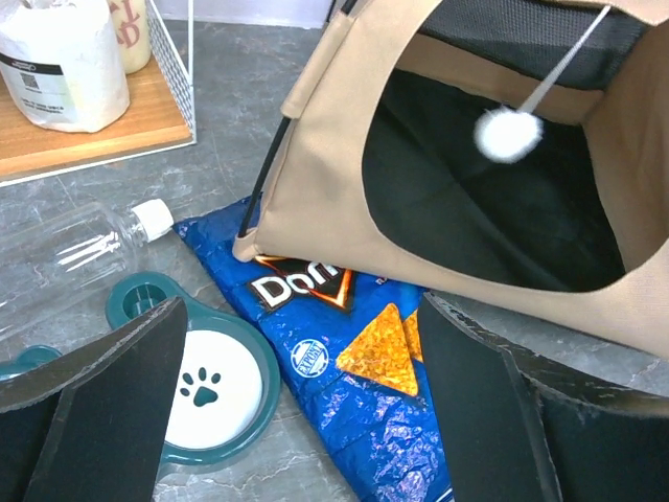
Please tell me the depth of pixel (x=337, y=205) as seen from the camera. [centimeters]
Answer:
33 cm
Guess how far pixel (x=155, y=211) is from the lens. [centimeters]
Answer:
37 cm
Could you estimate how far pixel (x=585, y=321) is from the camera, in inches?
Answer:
14 in
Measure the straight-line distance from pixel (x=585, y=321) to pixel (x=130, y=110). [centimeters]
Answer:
48 cm
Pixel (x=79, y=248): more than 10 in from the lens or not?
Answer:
yes
